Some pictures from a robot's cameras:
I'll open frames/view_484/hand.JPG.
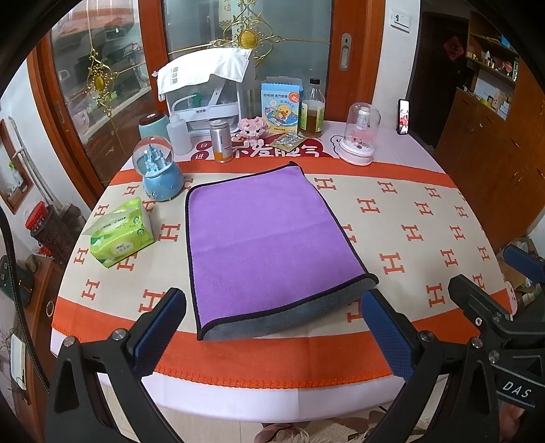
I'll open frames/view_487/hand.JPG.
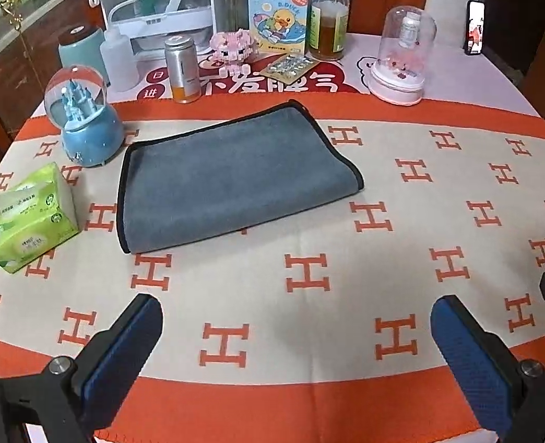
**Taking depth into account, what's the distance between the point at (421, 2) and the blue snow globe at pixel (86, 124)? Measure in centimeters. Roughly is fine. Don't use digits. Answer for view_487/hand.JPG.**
seventy-eight centimetres

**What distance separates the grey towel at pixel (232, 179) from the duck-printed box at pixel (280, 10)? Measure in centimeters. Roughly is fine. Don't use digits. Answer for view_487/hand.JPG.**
thirty-eight centimetres

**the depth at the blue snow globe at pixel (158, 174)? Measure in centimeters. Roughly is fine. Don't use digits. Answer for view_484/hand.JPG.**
forty centimetres

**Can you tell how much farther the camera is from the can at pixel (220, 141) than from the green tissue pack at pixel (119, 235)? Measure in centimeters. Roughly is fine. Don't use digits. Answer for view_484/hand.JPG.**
seventeen centimetres

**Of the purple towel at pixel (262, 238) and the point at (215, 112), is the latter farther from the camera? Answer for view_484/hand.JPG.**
yes

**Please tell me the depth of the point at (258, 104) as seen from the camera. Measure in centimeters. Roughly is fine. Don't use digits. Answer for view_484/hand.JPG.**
sixty-seven centimetres

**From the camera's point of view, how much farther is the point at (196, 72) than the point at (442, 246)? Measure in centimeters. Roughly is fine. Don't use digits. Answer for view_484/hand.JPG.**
eight centimetres

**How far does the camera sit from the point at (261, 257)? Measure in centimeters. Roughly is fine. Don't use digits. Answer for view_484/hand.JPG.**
thirty-five centimetres

